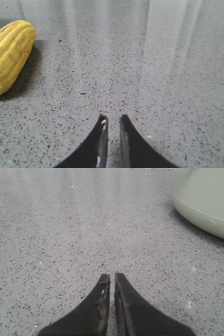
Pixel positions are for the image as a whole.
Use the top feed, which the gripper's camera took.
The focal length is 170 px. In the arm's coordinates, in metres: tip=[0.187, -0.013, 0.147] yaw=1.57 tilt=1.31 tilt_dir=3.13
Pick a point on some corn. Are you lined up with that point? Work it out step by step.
Corn: at (13, 52)
Spot straight below the gripper: (113, 157)
Error right in the picture ≈ -0.113 m
Error up in the picture ≈ 0.106 m
Picture right, in the arm's axes = (cos(yaw), sin(yaw)) = (cos(1.57), sin(1.57)) = (0.001, 1.000)
Picture up, in the arm's axes = (-sin(yaw), cos(yaw)) = (-1.000, 0.001)
Move = error right × picture right + error up × picture up = -0.113 × (0.001, 1.000) + 0.106 × (-1.000, 0.001) = (-0.106, -0.113) m
New position = tip + move = (0.187, -0.013) + (-0.106, -0.113) = (0.081, -0.126) m
Distance to move = √((-0.106)² + (-0.113)²) = 0.155 m
Lined up (within 0.02 m)? 0.155 ≥ 0.02, so no
